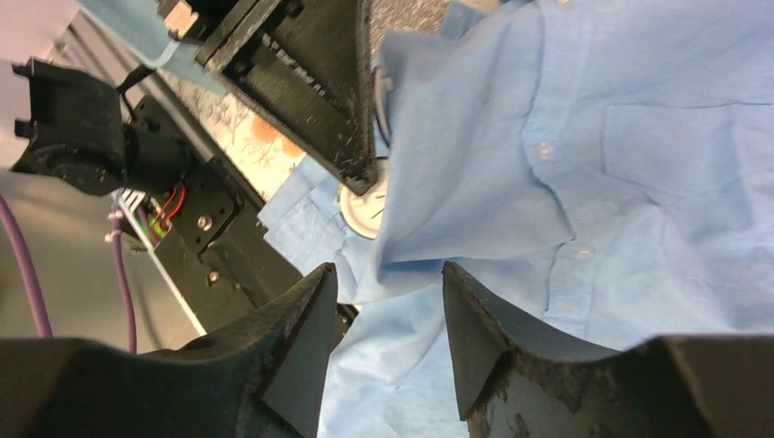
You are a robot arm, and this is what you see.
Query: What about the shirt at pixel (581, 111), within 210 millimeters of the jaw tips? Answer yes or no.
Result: Yes.
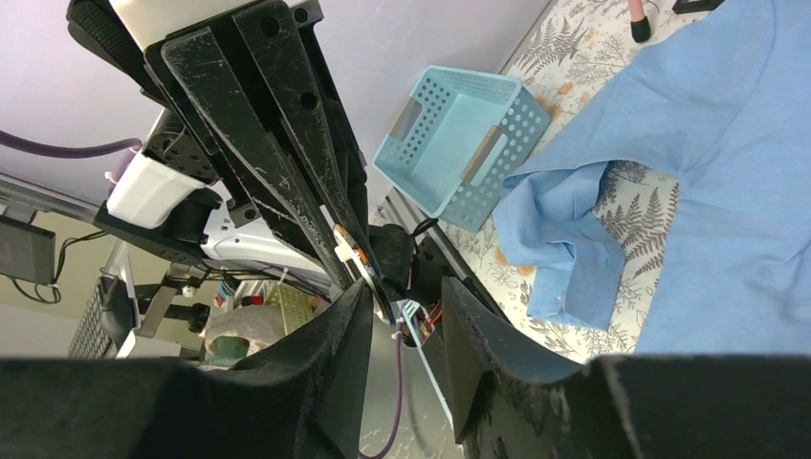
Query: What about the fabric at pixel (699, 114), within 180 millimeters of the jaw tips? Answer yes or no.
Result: No.
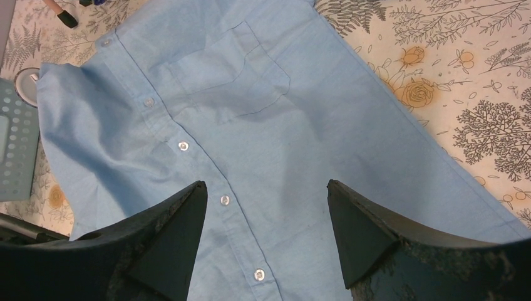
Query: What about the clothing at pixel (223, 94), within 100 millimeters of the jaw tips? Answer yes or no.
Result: No.
